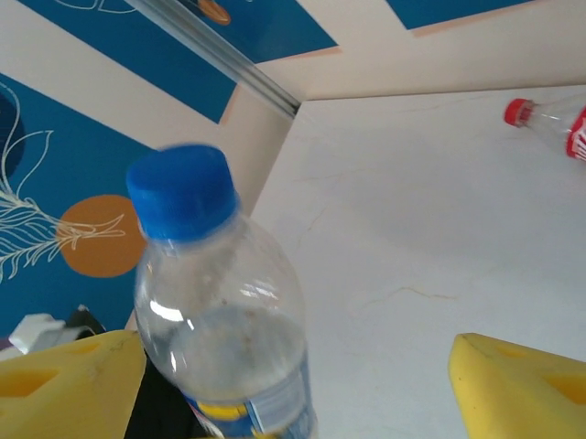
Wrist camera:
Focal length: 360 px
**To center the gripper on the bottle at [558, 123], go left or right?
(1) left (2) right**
2

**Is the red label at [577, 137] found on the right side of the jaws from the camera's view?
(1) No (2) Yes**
2

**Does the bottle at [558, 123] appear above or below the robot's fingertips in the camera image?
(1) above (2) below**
1

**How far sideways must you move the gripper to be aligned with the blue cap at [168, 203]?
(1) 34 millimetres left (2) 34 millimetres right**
1

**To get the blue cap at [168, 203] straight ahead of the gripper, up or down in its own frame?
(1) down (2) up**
2

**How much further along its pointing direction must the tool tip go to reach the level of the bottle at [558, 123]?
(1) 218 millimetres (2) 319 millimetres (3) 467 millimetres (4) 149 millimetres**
2

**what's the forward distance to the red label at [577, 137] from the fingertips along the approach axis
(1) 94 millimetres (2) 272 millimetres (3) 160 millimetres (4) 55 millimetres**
2

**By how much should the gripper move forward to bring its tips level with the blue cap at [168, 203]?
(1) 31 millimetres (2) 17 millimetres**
2

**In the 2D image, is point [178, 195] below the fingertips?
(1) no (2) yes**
1

